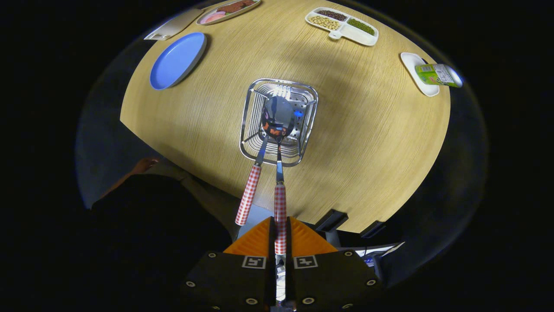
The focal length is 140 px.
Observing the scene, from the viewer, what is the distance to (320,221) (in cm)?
32.1

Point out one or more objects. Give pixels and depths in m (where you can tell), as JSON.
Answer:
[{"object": "blue plate", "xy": [177, 60]}, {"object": "grey board", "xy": [173, 26]}, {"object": "wire cutlery holder", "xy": [249, 117]}, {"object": "food tray", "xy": [227, 11]}, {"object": "shiny spoon bowl", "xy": [279, 113], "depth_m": 0.157}, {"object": "round wooden table", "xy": [368, 143], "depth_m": 0.232}]

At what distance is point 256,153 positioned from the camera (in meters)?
0.28

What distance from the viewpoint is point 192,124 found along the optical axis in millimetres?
273

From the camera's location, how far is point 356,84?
190 millimetres

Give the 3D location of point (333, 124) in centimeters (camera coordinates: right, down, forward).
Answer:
(9.1, -7.5, 23.0)

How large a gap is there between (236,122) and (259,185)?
0.16 meters

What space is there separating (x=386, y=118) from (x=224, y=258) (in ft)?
1.05

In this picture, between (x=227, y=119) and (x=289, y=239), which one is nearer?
(x=289, y=239)

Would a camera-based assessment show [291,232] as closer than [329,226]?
Yes

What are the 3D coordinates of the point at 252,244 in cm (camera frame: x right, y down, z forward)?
(-2.1, 6.9, 8.5)

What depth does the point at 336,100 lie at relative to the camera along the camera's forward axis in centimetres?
21.1

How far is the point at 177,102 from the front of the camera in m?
0.25

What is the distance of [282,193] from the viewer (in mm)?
136

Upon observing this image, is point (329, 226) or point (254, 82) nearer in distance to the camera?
point (254, 82)

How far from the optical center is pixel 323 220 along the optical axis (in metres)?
0.32

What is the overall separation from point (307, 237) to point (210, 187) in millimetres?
331

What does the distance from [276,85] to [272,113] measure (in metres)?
0.10
